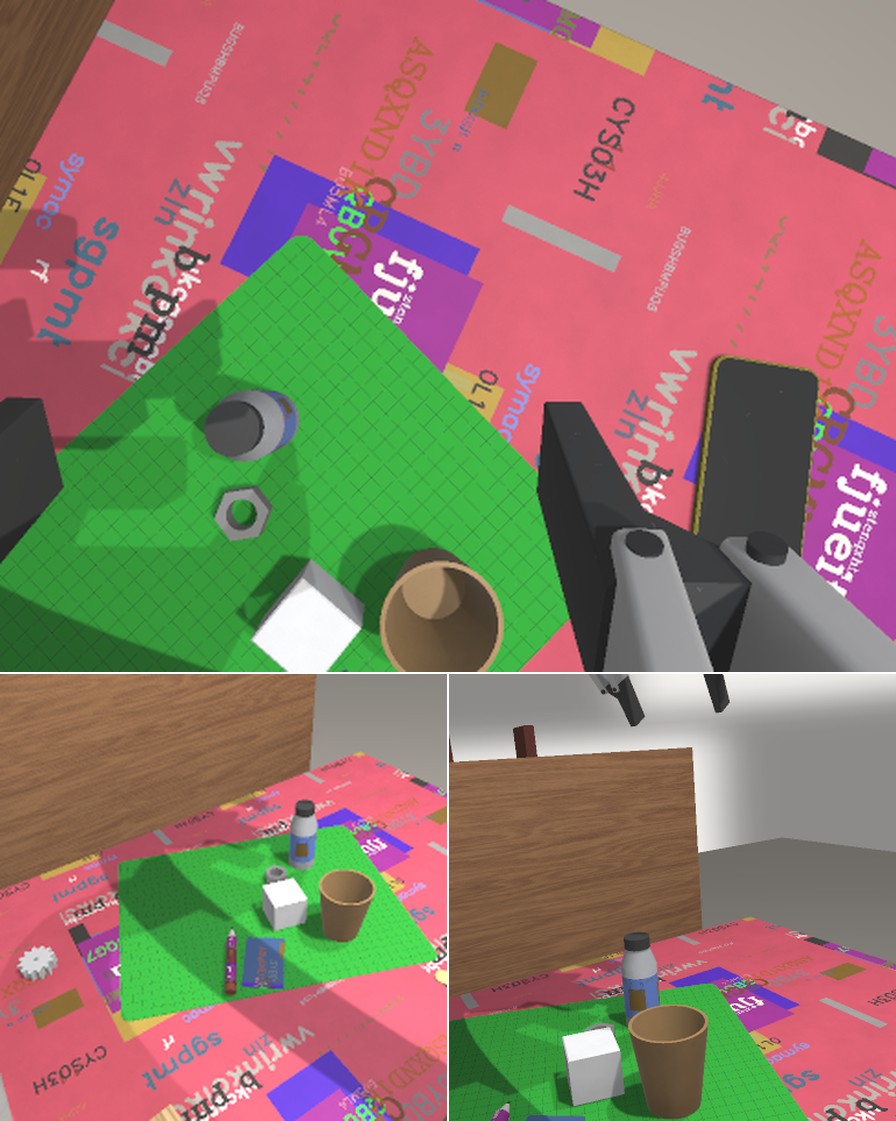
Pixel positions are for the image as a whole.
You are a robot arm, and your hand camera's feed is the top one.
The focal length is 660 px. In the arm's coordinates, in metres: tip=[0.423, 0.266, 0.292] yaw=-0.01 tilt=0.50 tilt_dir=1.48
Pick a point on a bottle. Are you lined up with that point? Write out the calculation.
Bottle: pixel (251, 424)
Where the gripper would land: (367, 406)
Error right in the image: about -0.059 m
Error up in the image: about -0.008 m
Image right, in the arm's axes = (cos(yaw), sin(yaw)) = (cos(-0.01), sin(-0.01)) = (1.000, -0.010)
Image up, in the arm's axes = (-sin(yaw), cos(yaw)) = (0.010, 1.000)
Move = error right * image right + error up * image up = -0.059 * (1.000, -0.010) + (-0.008) * (0.010, 1.000) = (-0.059, -0.007) m
Goal = tip + move = (0.423, 0.266) + (-0.059, -0.007) = (0.364, 0.259) m
Distance to move = sqrt((-0.059)^2 + (-0.007)^2) = 0.059 m
Lined up (within 0.02 m)? 0.059 >= 0.02, so no
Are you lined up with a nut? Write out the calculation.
Nut: pixel (229, 519)
Where the gripper would land: (367, 406)
Error right in the image: about -0.092 m
Error up in the image: about -0.076 m
Image right, in the arm's axes = (cos(yaw), sin(yaw)) = (cos(-0.01), sin(-0.01)) = (1.000, -0.010)
Image up, in the arm's axes = (-sin(yaw), cos(yaw)) = (0.010, 1.000)
Move = error right * image right + error up * image up = -0.092 * (1.000, -0.010) + (-0.076) * (0.010, 1.000) = (-0.093, -0.075) m
Goal = tip + move = (0.423, 0.266) + (-0.093, -0.075) = (0.330, 0.191) m
Distance to move = sqrt((-0.093)^2 + (-0.075)^2) = 0.119 m
Lined up (within 0.02 m)? 0.119 >= 0.02, so no
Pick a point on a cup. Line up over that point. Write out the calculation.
Cup: pixel (441, 621)
Where the gripper would land: (367, 406)
Error right in the image: about 0.052 m
Error up in the image: about -0.144 m
Image right, in the arm's axes = (cos(yaw), sin(yaw)) = (cos(-0.01), sin(-0.01)) = (1.000, -0.010)
Image up, in the arm's axes = (-sin(yaw), cos(yaw)) = (0.010, 1.000)
Move = error right * image right + error up * image up = 0.052 * (1.000, -0.010) + (-0.144) * (0.010, 1.000) = (0.051, -0.145) m
Goal = tip + move = (0.423, 0.266) + (0.051, -0.145) = (0.474, 0.121) m
Distance to move = sqrt(0.051^2 + (-0.145)^2) = 0.154 m
Lined up before moving (within 0.02 m)? 0.154 >= 0.02, so no
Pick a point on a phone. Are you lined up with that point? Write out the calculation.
Phone: pixel (756, 450)
Where the gripper would land: (367, 406)
Error right in the image: about 0.275 m
Error up in the image: about -0.028 m
Image right, in the arm's axes = (cos(yaw), sin(yaw)) = (cos(-0.01), sin(-0.01)) = (1.000, -0.010)
Image up, in the arm's axes = (-sin(yaw), cos(yaw)) = (0.010, 1.000)
Move = error right * image right + error up * image up = 0.275 * (1.000, -0.010) + (-0.028) * (0.010, 1.000) = (0.275, -0.031) m
Goal = tip + move = (0.423, 0.266) + (0.275, -0.031) = (0.698, 0.235) m
Distance to move = sqrt(0.275^2 + (-0.031)^2) = 0.277 m
Lined up (within 0.02 m)? 0.277 >= 0.02, so no
